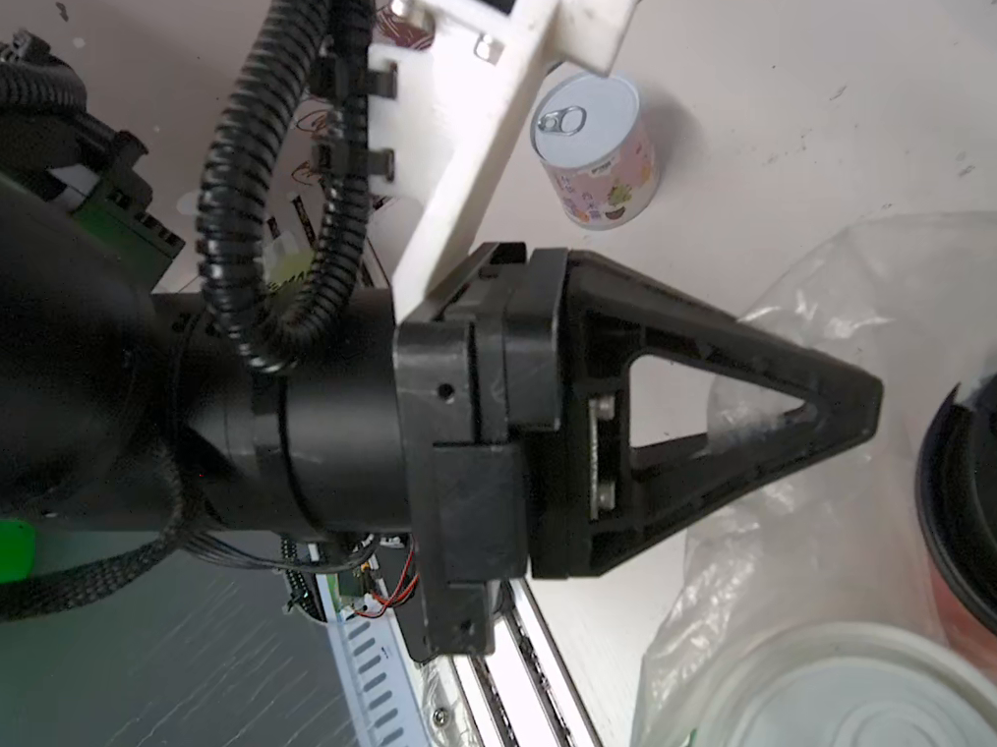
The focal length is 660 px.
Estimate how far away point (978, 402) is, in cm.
17.7
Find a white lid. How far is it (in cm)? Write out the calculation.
Location: (584, 118)
Opposite edges: (533, 145), (638, 92)
Size in the image = sqrt((638 - 533)**2 + (145 - 92)**2) = 118 px
True size ~ 7.4 cm
Distance = focal length * true size / size in the image = 660 * 7.4 / 118 = 41.4 cm
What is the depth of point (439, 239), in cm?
13.1
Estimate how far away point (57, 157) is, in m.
0.17
